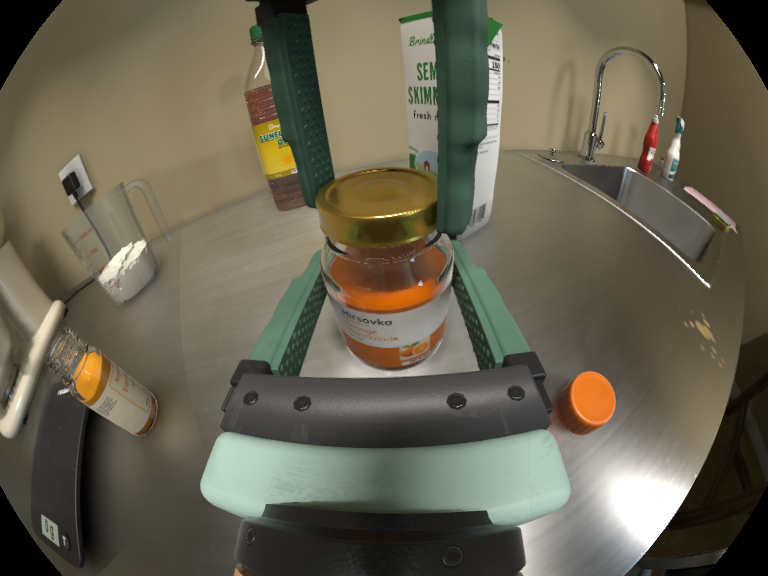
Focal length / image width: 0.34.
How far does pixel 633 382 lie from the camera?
12.3 cm

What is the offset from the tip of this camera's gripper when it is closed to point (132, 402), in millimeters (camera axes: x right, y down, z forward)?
(-189, 106, -53)

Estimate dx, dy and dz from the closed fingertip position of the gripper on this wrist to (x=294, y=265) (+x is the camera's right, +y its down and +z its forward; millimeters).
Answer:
(-94, -2, 87)

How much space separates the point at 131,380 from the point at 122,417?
1.24 inches

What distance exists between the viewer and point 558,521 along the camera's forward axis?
0.078 meters

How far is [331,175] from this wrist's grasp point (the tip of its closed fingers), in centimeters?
6.4

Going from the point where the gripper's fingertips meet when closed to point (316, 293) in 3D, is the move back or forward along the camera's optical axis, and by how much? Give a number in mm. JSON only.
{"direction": "back", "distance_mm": 37}

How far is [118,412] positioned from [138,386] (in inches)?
1.24

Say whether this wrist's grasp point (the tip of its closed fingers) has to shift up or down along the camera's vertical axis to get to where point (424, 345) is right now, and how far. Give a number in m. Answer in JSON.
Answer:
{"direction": "down", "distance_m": 0.054}

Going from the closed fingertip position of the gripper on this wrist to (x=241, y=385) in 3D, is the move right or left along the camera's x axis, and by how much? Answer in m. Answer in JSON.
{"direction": "left", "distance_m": 0.043}

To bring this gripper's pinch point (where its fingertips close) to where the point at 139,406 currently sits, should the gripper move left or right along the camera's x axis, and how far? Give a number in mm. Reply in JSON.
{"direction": "left", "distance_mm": 188}

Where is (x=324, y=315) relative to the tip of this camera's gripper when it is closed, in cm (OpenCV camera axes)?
(-5.0, 4.3, 3.6)

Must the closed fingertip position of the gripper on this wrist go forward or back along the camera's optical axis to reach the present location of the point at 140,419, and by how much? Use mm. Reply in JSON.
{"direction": "back", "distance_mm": 49}

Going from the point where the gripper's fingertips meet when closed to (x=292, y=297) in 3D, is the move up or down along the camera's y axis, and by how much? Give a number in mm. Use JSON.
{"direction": "down", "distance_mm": 25}

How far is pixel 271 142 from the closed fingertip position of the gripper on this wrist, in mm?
239

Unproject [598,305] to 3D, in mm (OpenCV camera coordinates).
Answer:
(194, 16, 179)

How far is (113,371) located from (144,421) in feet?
0.154

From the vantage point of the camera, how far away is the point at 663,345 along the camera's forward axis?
0.134m

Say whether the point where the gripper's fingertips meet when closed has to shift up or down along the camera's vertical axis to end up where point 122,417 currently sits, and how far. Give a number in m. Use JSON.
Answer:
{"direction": "down", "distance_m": 0.115}

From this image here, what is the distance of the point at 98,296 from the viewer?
0.884 feet
